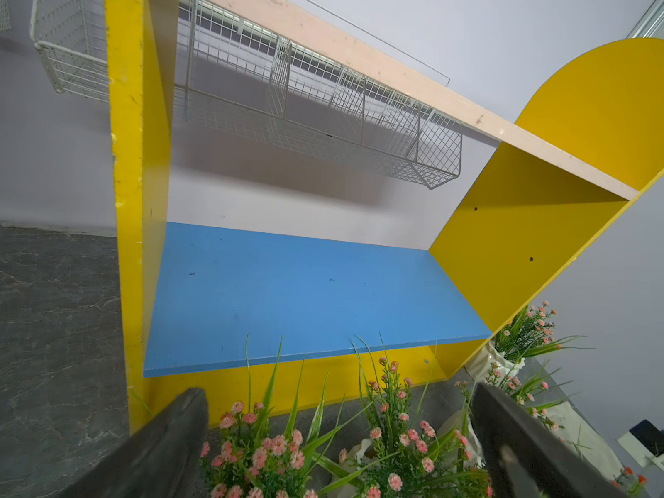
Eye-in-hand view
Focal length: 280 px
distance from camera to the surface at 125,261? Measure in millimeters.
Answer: 170 mm, roughly.
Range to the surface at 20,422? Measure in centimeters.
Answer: 29.6 cm from the camera.
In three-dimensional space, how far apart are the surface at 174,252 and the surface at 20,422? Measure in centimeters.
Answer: Straight line: 21.7 cm.
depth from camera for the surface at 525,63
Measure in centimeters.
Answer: The surface at 525,63 sits about 57.8 cm away.
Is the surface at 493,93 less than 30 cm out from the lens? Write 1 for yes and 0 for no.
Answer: 0
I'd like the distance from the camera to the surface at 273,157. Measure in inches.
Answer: Looks like 21.9 in.
